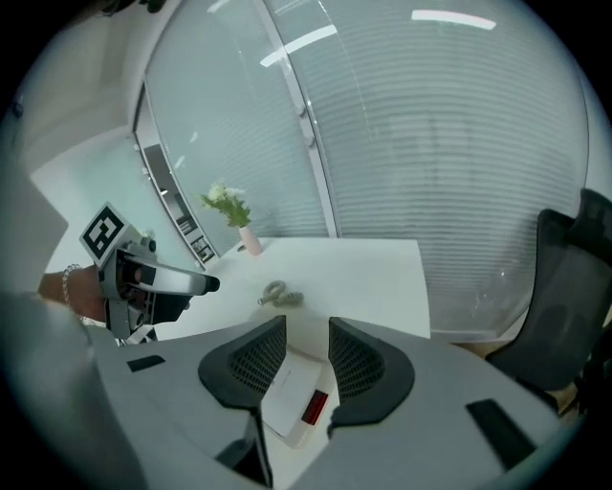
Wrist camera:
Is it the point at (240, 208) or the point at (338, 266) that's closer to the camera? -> The point at (338, 266).
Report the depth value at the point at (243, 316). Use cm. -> 32.5 centimeters.
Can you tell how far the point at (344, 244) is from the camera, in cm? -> 45.6 centimeters.
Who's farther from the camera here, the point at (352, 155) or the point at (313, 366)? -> The point at (352, 155).
